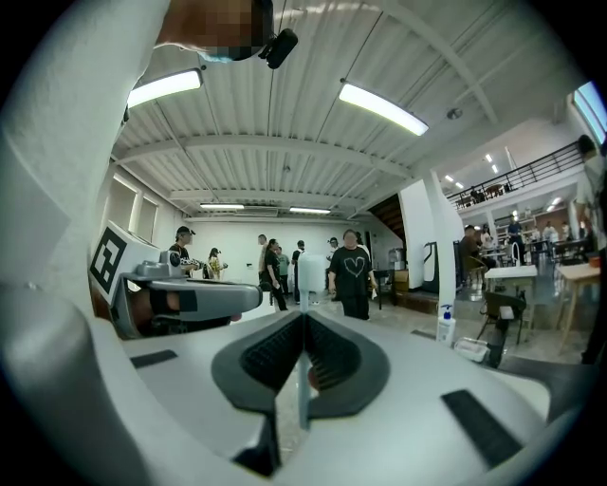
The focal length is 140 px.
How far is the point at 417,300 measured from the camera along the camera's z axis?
7.247ft

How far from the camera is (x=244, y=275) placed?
3.609 metres

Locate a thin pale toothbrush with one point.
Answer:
(311,276)

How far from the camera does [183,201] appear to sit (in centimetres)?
262.1

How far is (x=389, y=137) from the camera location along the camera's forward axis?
56.45 inches

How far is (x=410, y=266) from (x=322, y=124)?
2769 mm

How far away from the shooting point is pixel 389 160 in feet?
5.943

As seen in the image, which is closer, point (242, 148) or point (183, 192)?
point (242, 148)

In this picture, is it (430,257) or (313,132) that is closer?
(313,132)

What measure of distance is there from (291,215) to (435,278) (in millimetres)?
3377

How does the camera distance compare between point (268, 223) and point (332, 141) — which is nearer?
point (332, 141)

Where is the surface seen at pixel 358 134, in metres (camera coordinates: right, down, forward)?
(0.666, -1.329, 1.459)

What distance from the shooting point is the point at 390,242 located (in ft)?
12.065

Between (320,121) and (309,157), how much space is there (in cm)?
55.7

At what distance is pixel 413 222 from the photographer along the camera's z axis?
8.098 feet

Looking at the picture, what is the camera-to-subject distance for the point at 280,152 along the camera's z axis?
175.2 centimetres

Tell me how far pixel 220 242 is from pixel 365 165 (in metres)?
3.799

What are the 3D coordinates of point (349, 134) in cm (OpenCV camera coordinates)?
(54.7, -132.3, 147.3)
